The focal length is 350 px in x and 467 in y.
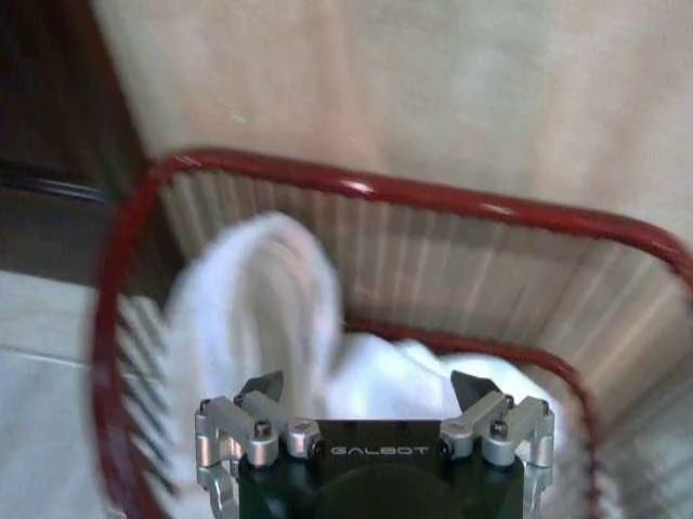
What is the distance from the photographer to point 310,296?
30.9cm

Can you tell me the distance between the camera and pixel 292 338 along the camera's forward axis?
0.299m

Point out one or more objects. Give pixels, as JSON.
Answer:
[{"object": "soft white cloth towel", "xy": [272, 314]}]

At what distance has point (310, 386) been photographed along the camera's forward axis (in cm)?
30.9

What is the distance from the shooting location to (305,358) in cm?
30.7

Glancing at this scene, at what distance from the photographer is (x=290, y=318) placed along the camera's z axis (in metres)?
0.299
